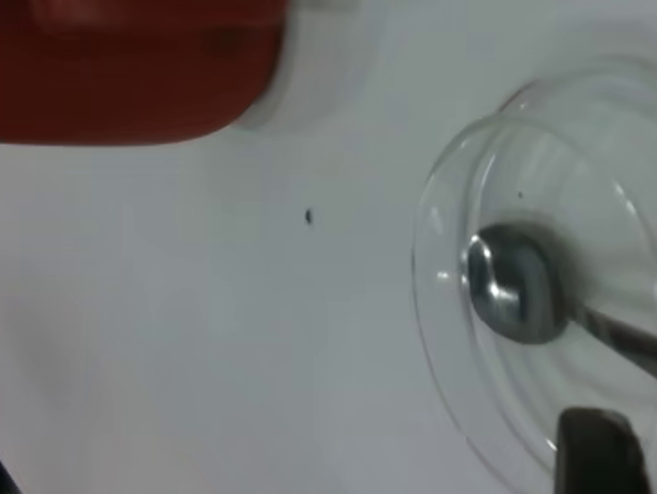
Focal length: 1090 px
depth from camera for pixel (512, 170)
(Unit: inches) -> 9 in
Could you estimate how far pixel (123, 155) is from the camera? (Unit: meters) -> 0.47 m
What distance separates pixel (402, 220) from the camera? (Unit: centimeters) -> 28 cm
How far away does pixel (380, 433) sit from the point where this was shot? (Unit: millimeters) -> 310 mm
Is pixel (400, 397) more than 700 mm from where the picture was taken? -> no
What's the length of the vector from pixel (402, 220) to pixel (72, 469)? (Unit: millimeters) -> 390 mm
